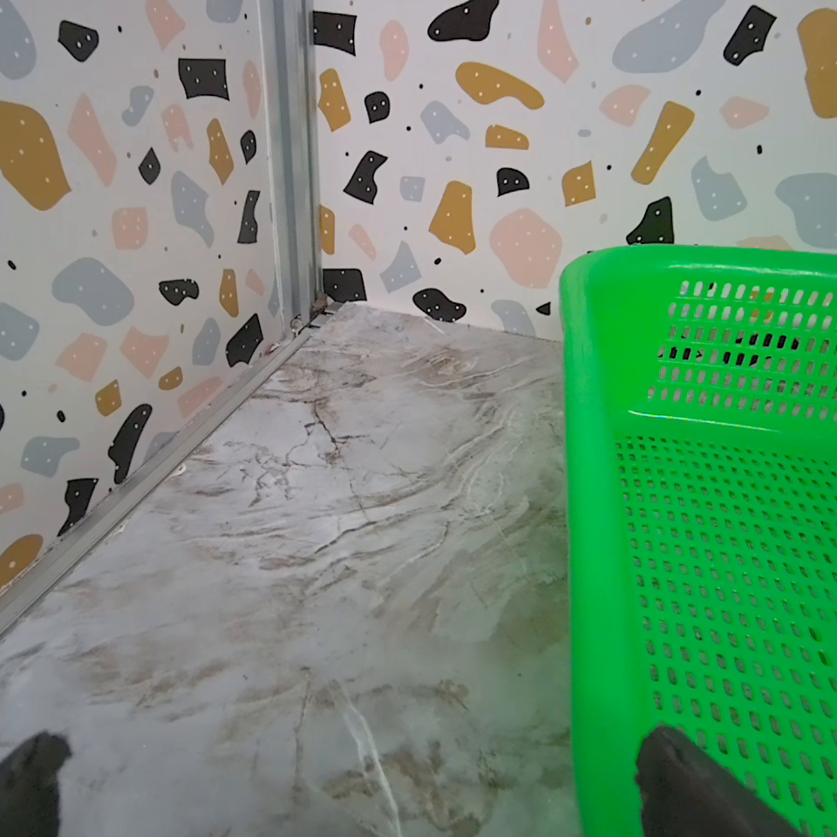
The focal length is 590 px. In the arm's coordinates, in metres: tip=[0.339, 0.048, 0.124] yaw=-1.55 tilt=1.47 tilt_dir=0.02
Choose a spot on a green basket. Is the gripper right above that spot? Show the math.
Green basket: at (592, 522)
Spot straight below the gripper: below the image
Offset right in the image ≈ 0.067 m
Offset up in the image ≈ 0.069 m
Image right, in the arm's axes = (cos(yaw), sin(yaw)) = (cos(-1.55), sin(-1.55)) = (0.021, -1.000)
Image up, in the arm's axes = (-sin(yaw), cos(yaw)) = (1.000, 0.021)
Move = offset right * image right + offset up * image up = 0.067 * (0.021, -1.000) + 0.069 * (1.000, 0.021) = (0.070, -0.066) m
Target = tip + move = (0.339, 0.048) + (0.070, -0.066) = (0.409, -0.018) m
Distance to move = sqrt(0.070^2 + (-0.066)^2) = 0.096 m
Lined up (within 0.02 m)? 0.096 >= 0.02, so no
